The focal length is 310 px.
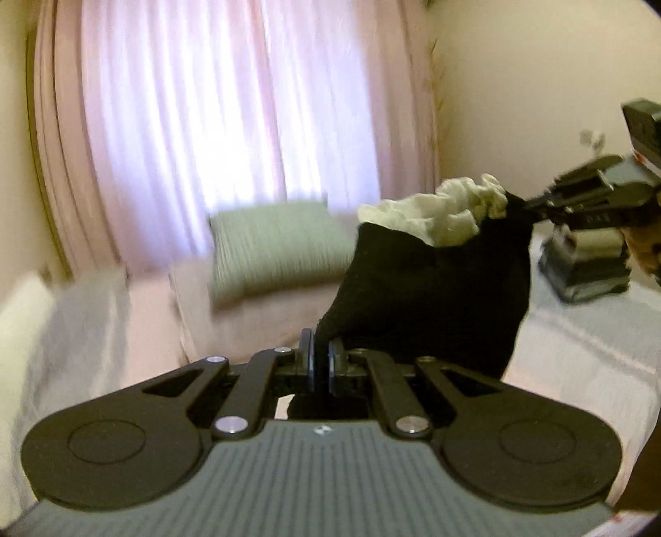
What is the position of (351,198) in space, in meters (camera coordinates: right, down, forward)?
(0.149, -0.472, 2.012)

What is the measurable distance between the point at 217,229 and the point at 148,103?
1.063m

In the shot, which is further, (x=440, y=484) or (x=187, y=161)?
(x=187, y=161)

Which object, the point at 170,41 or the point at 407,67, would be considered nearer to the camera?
the point at 170,41

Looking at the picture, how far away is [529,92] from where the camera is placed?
4.056 ft

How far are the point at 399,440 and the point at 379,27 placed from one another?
85.92 inches

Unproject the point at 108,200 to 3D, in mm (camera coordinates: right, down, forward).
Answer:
(-1227, -386, 1361)

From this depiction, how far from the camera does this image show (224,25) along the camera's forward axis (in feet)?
4.019

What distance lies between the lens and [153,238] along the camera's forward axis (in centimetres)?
156.0

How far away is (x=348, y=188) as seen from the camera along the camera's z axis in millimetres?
1969

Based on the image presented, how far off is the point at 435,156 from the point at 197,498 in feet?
7.863

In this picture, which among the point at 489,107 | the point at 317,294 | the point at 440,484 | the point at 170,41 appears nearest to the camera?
the point at 440,484

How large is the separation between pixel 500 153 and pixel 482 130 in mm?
193

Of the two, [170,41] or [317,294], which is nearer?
[317,294]

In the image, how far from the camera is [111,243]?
4.755 feet

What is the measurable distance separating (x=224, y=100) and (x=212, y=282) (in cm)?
118.5

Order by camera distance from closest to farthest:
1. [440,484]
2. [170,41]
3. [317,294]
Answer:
[440,484] → [317,294] → [170,41]

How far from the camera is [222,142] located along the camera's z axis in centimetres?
154.2

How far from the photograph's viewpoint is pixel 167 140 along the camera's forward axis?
4.593 feet

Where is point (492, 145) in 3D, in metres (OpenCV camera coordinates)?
(1.049, -0.800, 1.661)

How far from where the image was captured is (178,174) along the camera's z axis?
150.9cm

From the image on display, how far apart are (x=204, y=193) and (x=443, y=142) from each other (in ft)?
5.515

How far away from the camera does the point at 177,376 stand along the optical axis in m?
0.082
